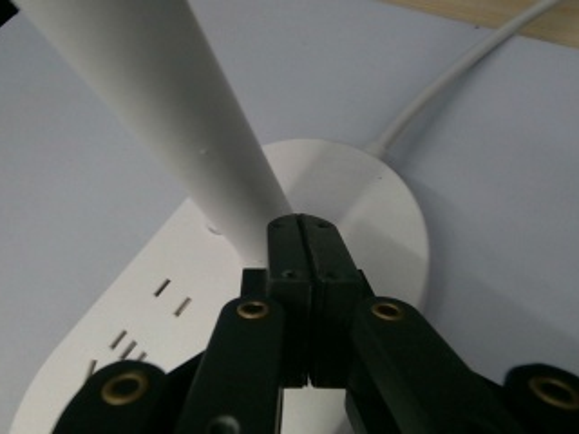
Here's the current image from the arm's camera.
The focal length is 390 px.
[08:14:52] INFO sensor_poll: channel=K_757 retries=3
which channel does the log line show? the log line shows channel K_757.
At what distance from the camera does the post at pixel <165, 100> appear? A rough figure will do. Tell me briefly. Somewhere near 7cm.
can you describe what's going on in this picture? a dark gripper with brass-colored rings at its joints is closed in front of a white device on a pale surface. the device has a flat base with slots like a power strip's, a thick white post rising from it, and a white cord coming out the back. a strip of light wood shows in the top right corner.
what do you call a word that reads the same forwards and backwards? a palindrome
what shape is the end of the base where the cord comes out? it's rounded, like part of a circle.
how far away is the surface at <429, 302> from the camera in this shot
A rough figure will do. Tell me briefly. Roughly 15cm.
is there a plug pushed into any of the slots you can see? no, the slots in view look empty.
